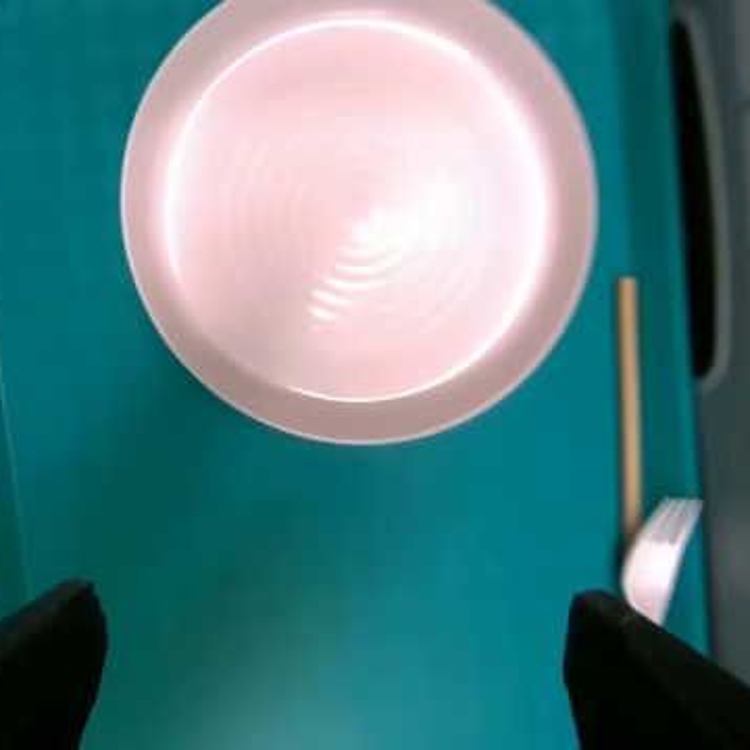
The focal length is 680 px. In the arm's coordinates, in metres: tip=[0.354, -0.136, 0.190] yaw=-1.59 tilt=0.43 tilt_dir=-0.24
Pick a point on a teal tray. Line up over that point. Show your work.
Teal tray: at (338, 584)
Going straight down, the gripper lands at: (287, 438)
Gap right in the picture ≈ 0.023 m
Gap up in the picture ≈ -0.064 m
Picture right, in the arm's axes = (cos(yaw), sin(yaw)) = (cos(-1.59), sin(-1.59)) = (-0.019, -1.000)
Picture up, in the arm's axes = (-sin(yaw), cos(yaw)) = (1.000, -0.019)
Move = gap right × picture right + gap up × picture up = 0.023 × (-0.019, -1.000) + (-0.064) × (1.000, -0.019) = (-0.064, -0.022) m
Goal = tip + move = (0.354, -0.136) + (-0.064, -0.022) = (0.290, -0.158) m
Distance to move = √((-0.064)² + (-0.022)²) = 0.068 m
Lined up before the move (within 0.02 m)? 0.068 ≥ 0.02, so no
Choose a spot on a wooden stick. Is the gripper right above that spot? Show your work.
Wooden stick: at (630, 340)
Going straight down, the gripper lands at: (287, 438)
Gap right in the picture ≈ 0.148 m
Gap up in the picture ≈ 0.043 m
Picture right, in the arm's axes = (cos(yaw), sin(yaw)) = (cos(-1.59), sin(-1.59)) = (-0.019, -1.000)
Picture up, in the arm's axes = (-sin(yaw), cos(yaw)) = (1.000, -0.019)
Move = gap right × picture right + gap up × picture up = 0.148 × (-0.019, -1.000) + 0.043 × (1.000, -0.019) = (0.040, -0.149) m
Goal = tip + move = (0.354, -0.136) + (0.040, -0.149) = (0.394, -0.285) m
Distance to move = √(0.040² + (-0.149)²) = 0.154 m
Lined up (within 0.02 m)? 0.154 ≥ 0.02, so no
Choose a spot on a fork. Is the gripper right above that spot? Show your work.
Fork: at (653, 561)
Going straight down, the gripper lands at: (287, 438)
Gap right in the picture ≈ 0.156 m
Gap up in the picture ≈ -0.051 m
Picture right, in the arm's axes = (cos(yaw), sin(yaw)) = (cos(-1.59), sin(-1.59)) = (-0.019, -1.000)
Picture up, in the arm's axes = (-sin(yaw), cos(yaw)) = (1.000, -0.019)
Move = gap right × picture right + gap up × picture up = 0.156 × (-0.019, -1.000) + (-0.051) × (1.000, -0.019) = (-0.054, -0.155) m
Goal = tip + move = (0.354, -0.136) + (-0.054, -0.155) = (0.300, -0.291) m
Distance to move = √((-0.054)² + (-0.155)²) = 0.164 m
Lined up (within 0.02 m)? 0.164 ≥ 0.02, so no
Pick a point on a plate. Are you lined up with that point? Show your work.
Plate: at (361, 165)
Going straight down, the gripper lands at: (287, 438)
Gap right in the picture ≈ 0.029 m
Gap up in the picture ≈ 0.114 m
Picture right, in the arm's axes = (cos(yaw), sin(yaw)) = (cos(-1.59), sin(-1.59)) = (-0.019, -1.000)
Picture up, in the arm's axes = (-sin(yaw), cos(yaw)) = (1.000, -0.019)
Move = gap right × picture right + gap up × picture up = 0.029 × (-0.019, -1.000) + 0.114 × (1.000, -0.019) = (0.113, -0.031) m
Goal = tip + move = (0.354, -0.136) + (0.113, -0.031) = (0.467, -0.167) m
Distance to move = √(0.113² + (-0.031)²) = 0.117 m
Lined up (within 0.02 m)? 0.117 ≥ 0.02, so no
